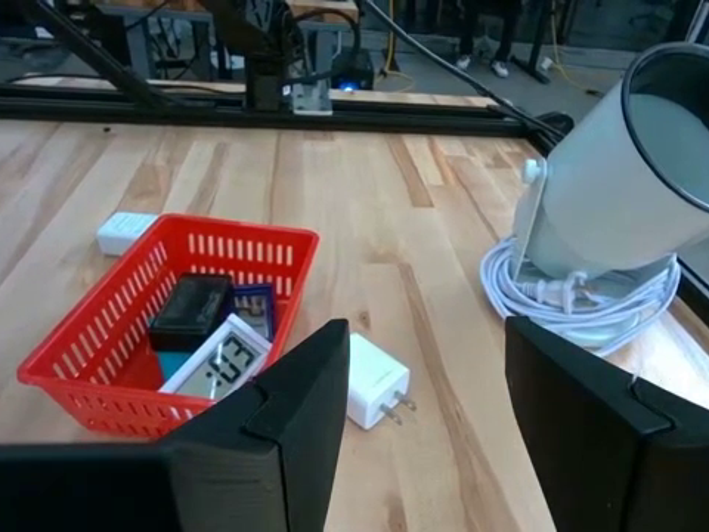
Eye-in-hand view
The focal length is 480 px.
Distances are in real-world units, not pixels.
* **measured distance pixel (310, 498) to pixel (87, 300):** 0.244 m
* **closer to camera (pixel (305, 411) vs pixel (432, 179)):** pixel (305, 411)
* **pixel (275, 411) z-depth:** 0.067 m
* **pixel (316, 349) range from camera:** 0.089 m
* **Euclidean pixel (703, 132)–pixel (316, 349):** 0.322 m
* **far object pixel (310, 498) vs pixel (87, 300):** pixel (87, 300)
